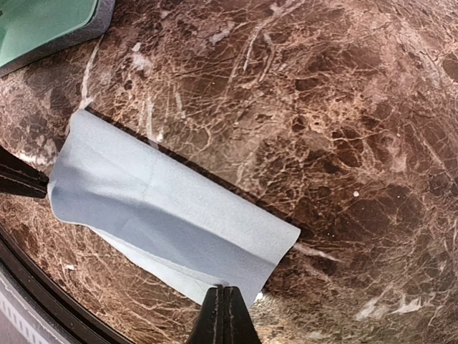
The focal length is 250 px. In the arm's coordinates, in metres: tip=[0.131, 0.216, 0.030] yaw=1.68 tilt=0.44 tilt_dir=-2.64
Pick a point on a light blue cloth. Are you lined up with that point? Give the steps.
Light blue cloth: at (182, 227)
Spot straight below the gripper: (230, 276)
Offset right in the picture ~ -0.024 m
Offset up in the picture ~ 0.025 m
Picture right, in the arm's axes = (cos(yaw), sin(yaw)) = (cos(1.68), sin(1.68)) = (-0.109, 0.994)
Picture up, in the arm's axes = (-sin(yaw), cos(yaw)) = (-0.994, -0.109)
Move = offset right * picture right + offset up * picture up = -0.024 * (-0.109, 0.994) + 0.025 * (-0.994, -0.109) = (-0.022, -0.027) m
Goal = tip + move = (0.131, 0.216) + (-0.022, -0.027) = (0.109, 0.189) m
Distance to move = sqrt((-0.022)**2 + (-0.027)**2) = 0.035 m
Lined up (within 0.02 m)? 0.035 >= 0.02, so no
